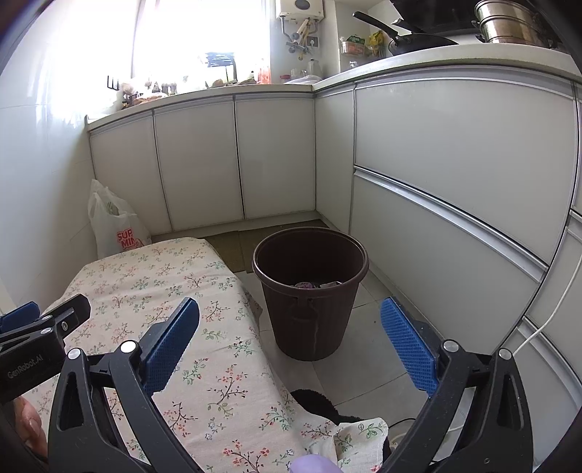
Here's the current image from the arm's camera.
Prompt: Can you tell how far point (284,178) is from the camera?
(a) 0.49 meters
(b) 1.15 meters
(c) 0.75 meters
(d) 1.76 meters
Response: (b)

Prompt: Can you tell how far point (308,106) is from the camera?
(a) 1.00 meters
(b) 2.19 meters
(c) 10.44 meters
(d) 4.78 meters
Response: (a)

Prompt: Can you tell how far point (296,350) is from the camera?
(a) 1.04 meters
(b) 0.53 meters
(c) 0.38 meters
(d) 0.74 meters
Response: (b)

Prompt: Can you tell how far point (215,93) is from the camera?
(a) 0.14 meters
(b) 0.26 meters
(c) 0.47 meters
(d) 0.85 meters
Response: (d)

Prompt: Can you tell how far point (440,241) is from the camera?
(a) 0.46 meters
(b) 0.32 meters
(c) 0.22 meters
(d) 0.16 meters
Response: (a)

Prompt: Can you tell how far point (413,363) is from the camera?
(a) 0.12 meters
(b) 0.07 meters
Response: (b)

